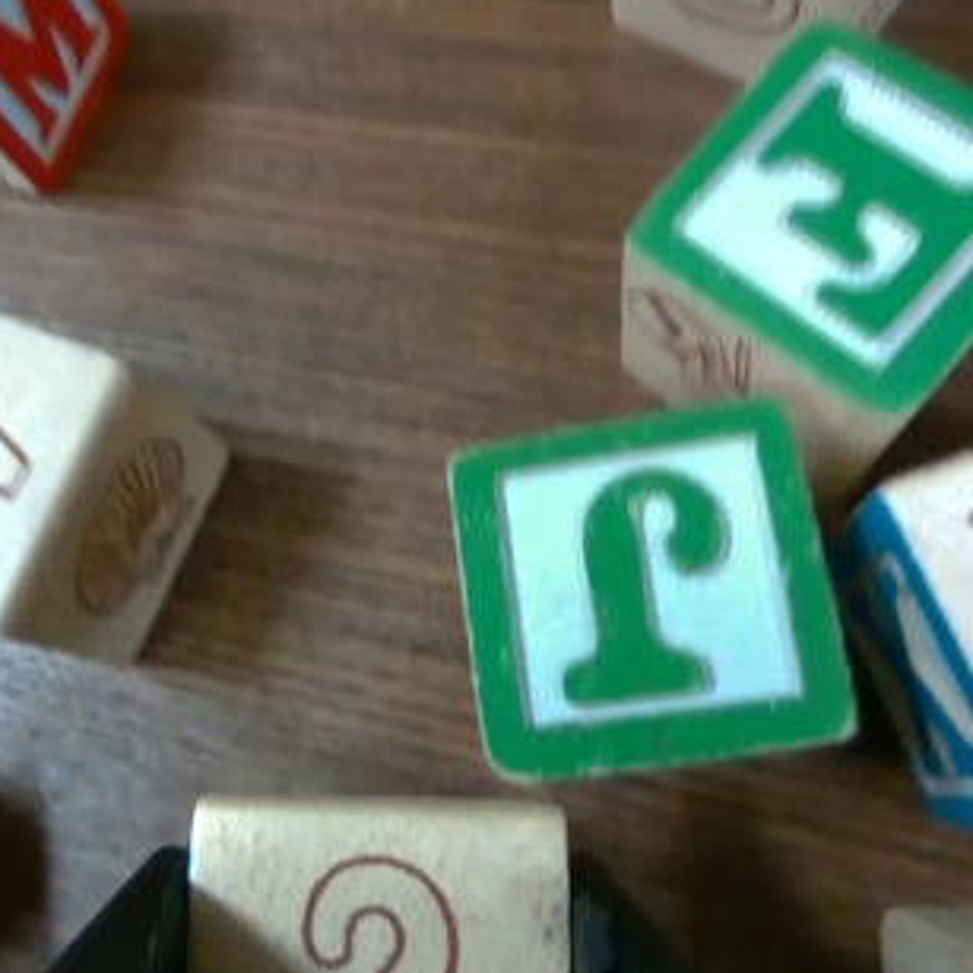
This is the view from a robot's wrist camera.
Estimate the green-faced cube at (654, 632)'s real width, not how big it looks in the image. about 30 mm
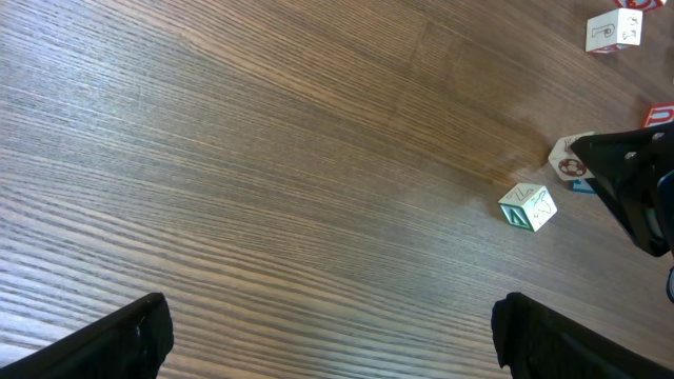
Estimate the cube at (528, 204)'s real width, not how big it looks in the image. about 44 mm
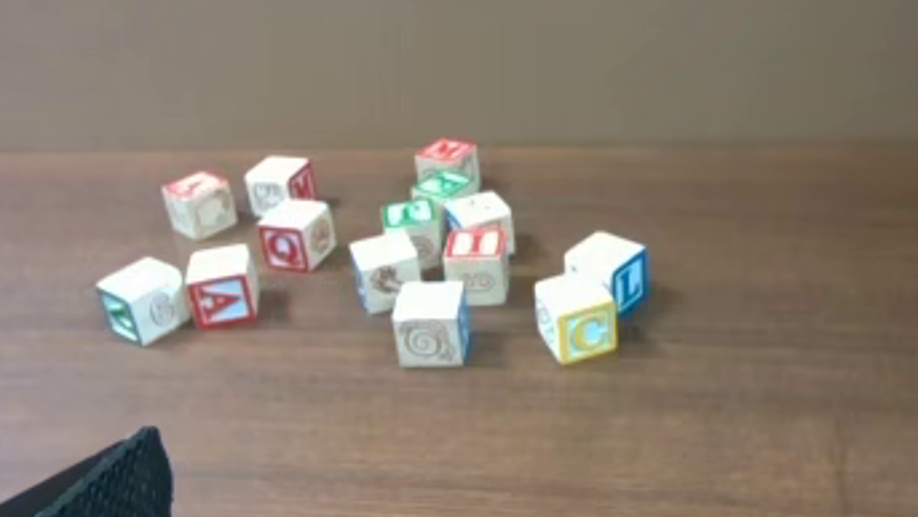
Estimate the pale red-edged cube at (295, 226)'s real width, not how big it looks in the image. about 40 mm
